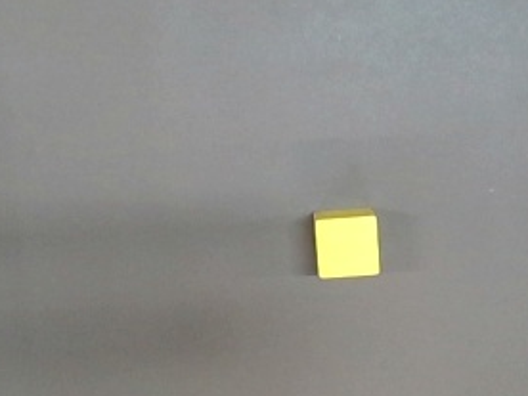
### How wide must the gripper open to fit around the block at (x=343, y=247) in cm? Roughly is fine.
5 cm.

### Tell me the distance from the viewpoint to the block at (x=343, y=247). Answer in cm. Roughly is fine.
60 cm.

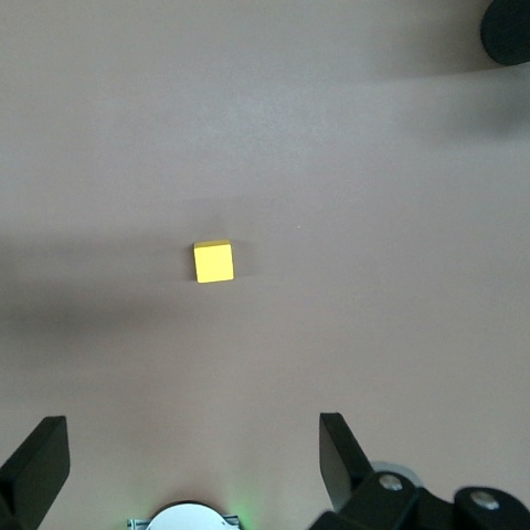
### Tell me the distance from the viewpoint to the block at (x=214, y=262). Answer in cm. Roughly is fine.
58 cm.

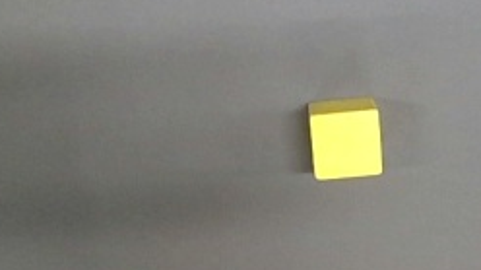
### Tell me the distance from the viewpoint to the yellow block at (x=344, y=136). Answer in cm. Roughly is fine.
54 cm.

